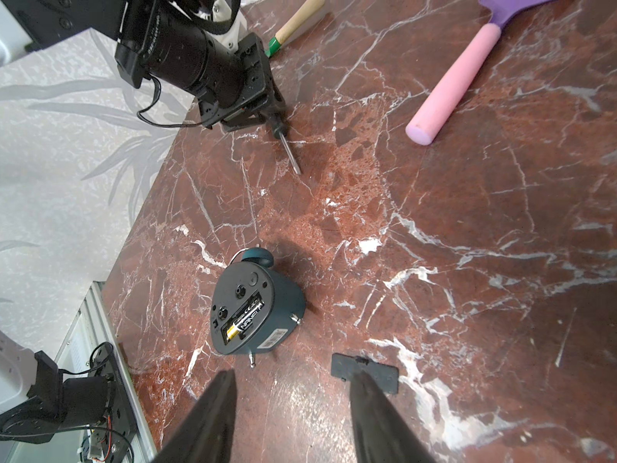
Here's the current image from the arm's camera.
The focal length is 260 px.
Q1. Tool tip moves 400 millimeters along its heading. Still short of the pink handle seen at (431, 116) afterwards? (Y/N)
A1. N

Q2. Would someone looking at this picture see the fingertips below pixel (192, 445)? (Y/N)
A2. N.

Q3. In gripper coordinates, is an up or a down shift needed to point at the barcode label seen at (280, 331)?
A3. For pointing at the barcode label seen at (280, 331), the required vertical shift in the gripper's own frame is down.

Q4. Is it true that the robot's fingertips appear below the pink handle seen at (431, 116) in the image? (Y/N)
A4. Y.

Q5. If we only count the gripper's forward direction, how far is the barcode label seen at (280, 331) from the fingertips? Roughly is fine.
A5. The gripper's remaining advance to be level with the barcode label seen at (280, 331) is 0.12 meters.

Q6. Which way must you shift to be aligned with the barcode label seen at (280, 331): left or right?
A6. To grasp the barcode label seen at (280, 331), the jaws have to slide left.

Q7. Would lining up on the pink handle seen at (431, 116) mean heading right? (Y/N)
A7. Y

